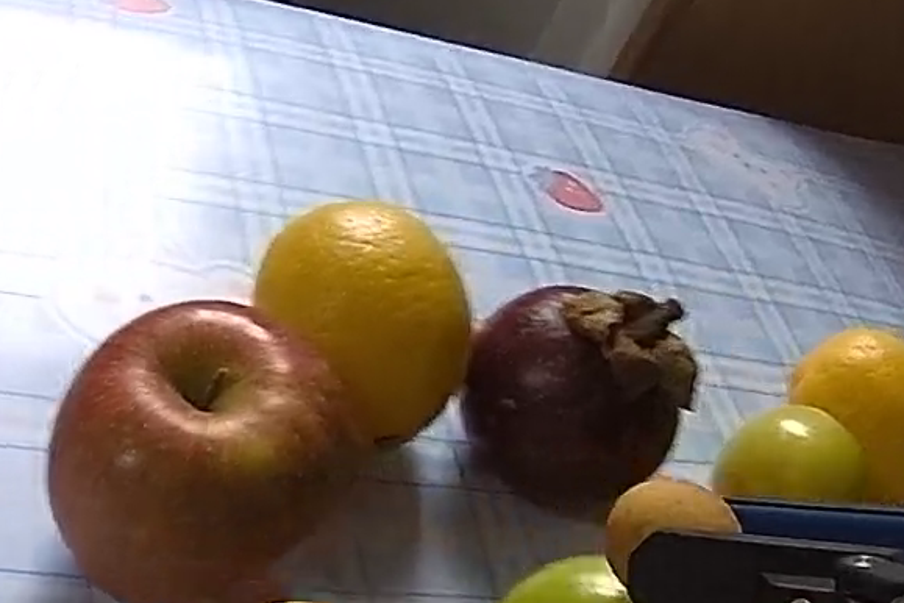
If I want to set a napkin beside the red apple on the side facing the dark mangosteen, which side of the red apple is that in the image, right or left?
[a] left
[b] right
b
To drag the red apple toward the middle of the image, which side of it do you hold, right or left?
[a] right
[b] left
a
